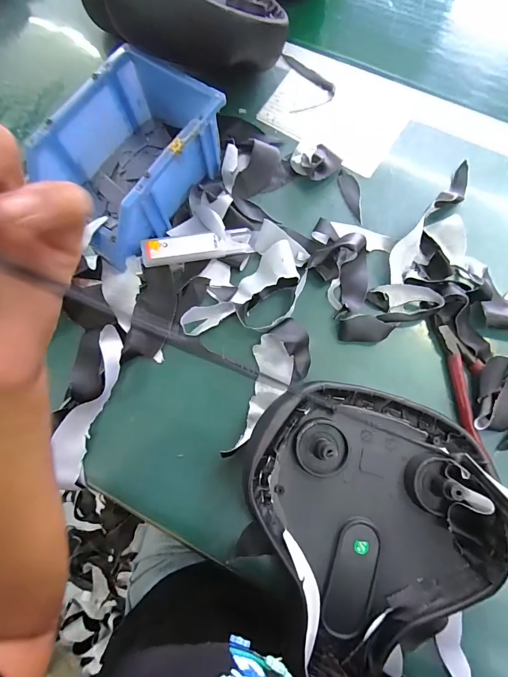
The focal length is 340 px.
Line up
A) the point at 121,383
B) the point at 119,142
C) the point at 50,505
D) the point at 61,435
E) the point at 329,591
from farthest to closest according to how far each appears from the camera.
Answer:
the point at 119,142
the point at 121,383
the point at 61,435
the point at 329,591
the point at 50,505

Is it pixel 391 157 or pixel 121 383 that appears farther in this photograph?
pixel 391 157

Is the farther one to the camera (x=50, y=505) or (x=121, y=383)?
(x=121, y=383)

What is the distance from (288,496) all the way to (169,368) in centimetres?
15.9

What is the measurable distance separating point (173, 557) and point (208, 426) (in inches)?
8.21

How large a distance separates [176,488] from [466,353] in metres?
0.29

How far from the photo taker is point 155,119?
0.40 metres

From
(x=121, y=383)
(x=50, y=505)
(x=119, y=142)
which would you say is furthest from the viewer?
(x=119, y=142)

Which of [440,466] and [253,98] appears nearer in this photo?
[440,466]

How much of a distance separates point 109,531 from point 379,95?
2.289ft

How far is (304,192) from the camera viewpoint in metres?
0.38

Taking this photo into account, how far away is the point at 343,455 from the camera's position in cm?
25.6

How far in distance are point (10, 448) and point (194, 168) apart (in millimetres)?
297

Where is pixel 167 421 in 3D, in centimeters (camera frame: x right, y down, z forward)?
(-8.2, 7.8, 32.4)

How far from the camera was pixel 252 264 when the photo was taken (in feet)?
1.16

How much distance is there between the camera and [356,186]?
37.3 centimetres

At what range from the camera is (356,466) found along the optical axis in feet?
0.86

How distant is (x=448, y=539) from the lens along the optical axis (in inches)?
9.68

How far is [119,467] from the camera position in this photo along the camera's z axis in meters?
0.31

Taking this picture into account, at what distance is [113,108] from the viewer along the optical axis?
35.3 centimetres

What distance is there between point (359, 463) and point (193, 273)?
23.0 cm

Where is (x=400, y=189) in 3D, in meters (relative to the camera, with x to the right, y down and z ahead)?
(0.159, -0.162, 0.375)
